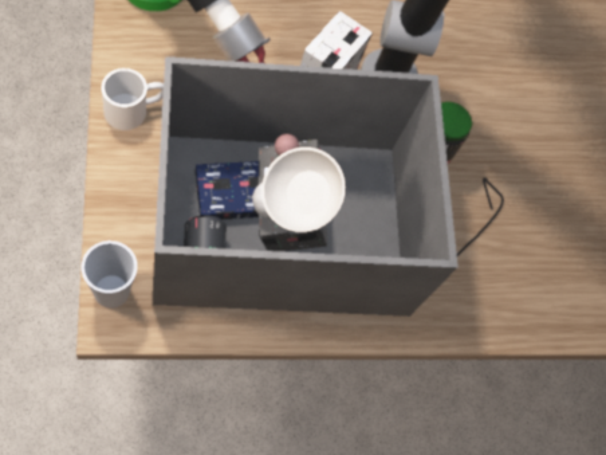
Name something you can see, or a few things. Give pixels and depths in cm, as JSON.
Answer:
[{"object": "cup", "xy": [109, 273], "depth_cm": 127.5}, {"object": "bowl", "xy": [303, 189], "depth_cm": 121.2}, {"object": "mug", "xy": [126, 93], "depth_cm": 140.8}]

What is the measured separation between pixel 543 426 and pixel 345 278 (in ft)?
4.130

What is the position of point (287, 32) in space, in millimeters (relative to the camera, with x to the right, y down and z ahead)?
(-28, -349, 1520)

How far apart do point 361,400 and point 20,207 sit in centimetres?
101.6

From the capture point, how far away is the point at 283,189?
1217 millimetres

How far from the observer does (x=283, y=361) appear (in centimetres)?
217.5

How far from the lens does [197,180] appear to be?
1.344 metres

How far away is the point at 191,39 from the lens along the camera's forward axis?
147.9cm

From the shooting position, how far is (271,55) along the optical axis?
4.905 ft

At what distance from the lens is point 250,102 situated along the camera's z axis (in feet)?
4.276

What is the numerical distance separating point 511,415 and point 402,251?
40.62 inches

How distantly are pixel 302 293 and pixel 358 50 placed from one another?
387mm

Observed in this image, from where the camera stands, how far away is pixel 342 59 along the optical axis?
130.2 centimetres

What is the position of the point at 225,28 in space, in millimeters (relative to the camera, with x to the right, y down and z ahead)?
(-121, -312, 1324)

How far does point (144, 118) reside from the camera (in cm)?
139.8
